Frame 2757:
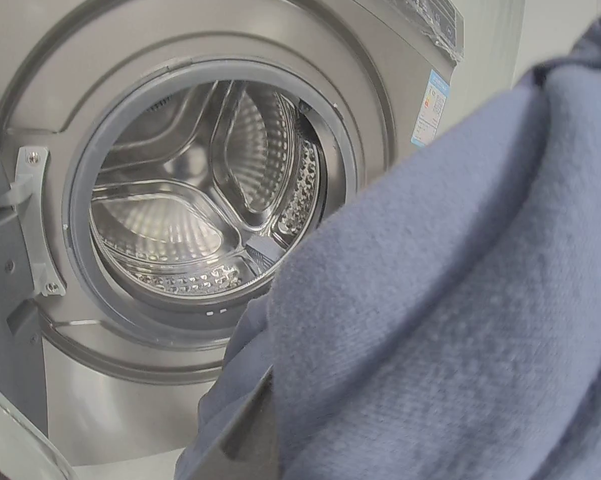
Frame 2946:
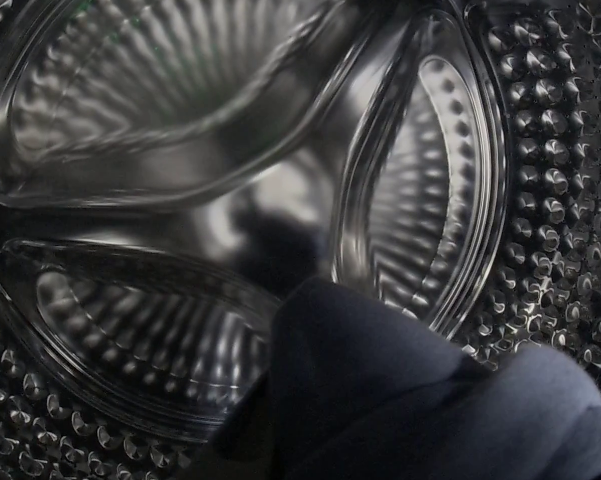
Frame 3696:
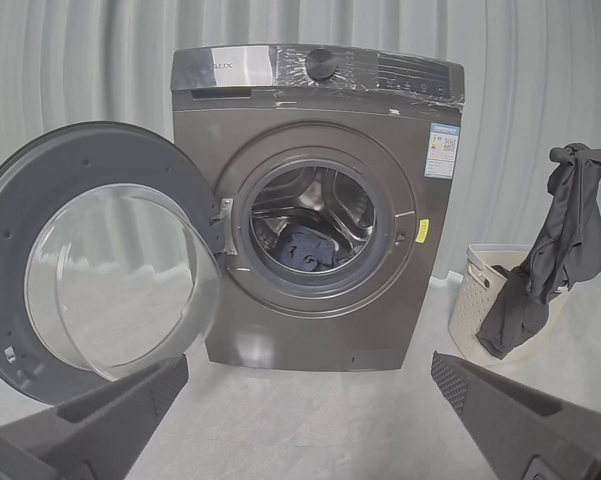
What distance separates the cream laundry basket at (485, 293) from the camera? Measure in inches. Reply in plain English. From the look of it, the cream laundry basket at (485, 293) is 26.7 in from the camera.
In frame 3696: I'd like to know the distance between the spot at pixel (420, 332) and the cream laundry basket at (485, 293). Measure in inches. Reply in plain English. distance from the spot at pixel (420, 332) to the cream laundry basket at (485, 293) is roughly 12.5 in
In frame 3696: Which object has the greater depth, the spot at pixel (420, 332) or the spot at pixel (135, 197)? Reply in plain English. When the spot at pixel (420, 332) and the spot at pixel (135, 197) are compared by camera distance, the farther is the spot at pixel (420, 332).
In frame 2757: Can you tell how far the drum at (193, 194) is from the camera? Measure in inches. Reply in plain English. From where the picture was taken, the drum at (193, 194) is about 20.1 in away.
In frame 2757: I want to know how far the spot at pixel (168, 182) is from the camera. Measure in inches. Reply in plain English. From the lens, the spot at pixel (168, 182) is about 18.5 in away.
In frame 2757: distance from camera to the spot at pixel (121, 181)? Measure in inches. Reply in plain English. Looking through the camera, the spot at pixel (121, 181) is about 16.5 in away.
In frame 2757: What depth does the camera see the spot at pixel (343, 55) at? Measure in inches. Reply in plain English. The spot at pixel (343, 55) has a depth from the camera of 9.1 in.
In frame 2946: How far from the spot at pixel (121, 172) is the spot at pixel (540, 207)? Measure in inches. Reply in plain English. Measured in 3D, the distance from the spot at pixel (540, 207) to the spot at pixel (121, 172) is 14.1 in.
